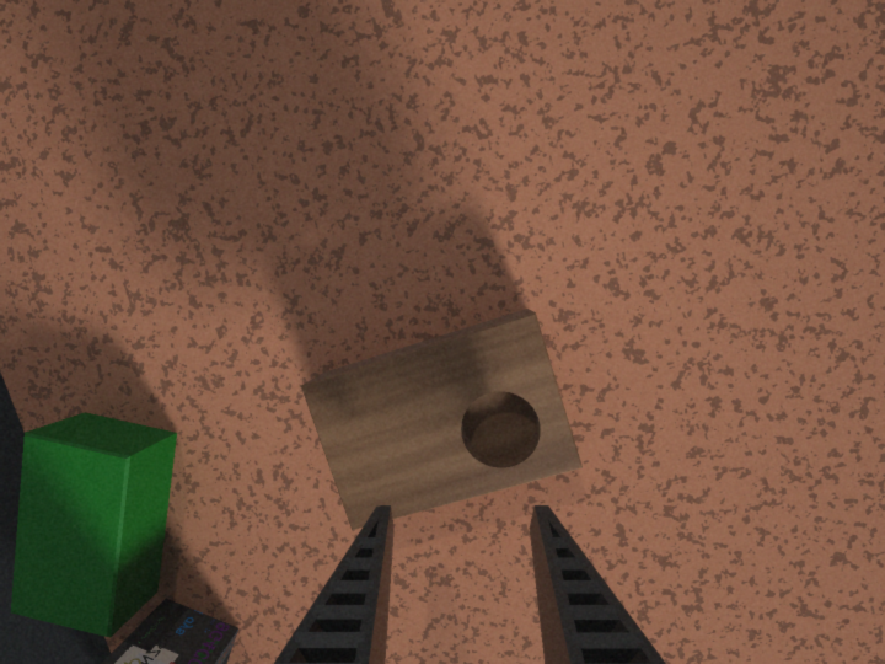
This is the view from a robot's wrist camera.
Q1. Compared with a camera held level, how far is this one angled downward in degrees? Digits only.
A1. 82

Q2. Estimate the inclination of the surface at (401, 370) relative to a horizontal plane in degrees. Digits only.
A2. 0

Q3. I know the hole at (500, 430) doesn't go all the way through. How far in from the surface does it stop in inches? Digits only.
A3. 0.4

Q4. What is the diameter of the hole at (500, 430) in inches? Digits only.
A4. 1.0

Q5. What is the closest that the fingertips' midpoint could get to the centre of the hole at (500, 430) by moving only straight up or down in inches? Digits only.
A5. 0.9

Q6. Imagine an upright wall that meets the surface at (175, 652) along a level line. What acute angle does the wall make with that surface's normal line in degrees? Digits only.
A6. 90

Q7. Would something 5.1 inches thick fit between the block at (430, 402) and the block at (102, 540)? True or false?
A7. false

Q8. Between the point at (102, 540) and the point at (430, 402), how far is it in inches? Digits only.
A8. 4.9

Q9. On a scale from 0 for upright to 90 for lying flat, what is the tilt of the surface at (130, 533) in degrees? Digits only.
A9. 0

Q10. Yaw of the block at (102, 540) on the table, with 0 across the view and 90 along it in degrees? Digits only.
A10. 79

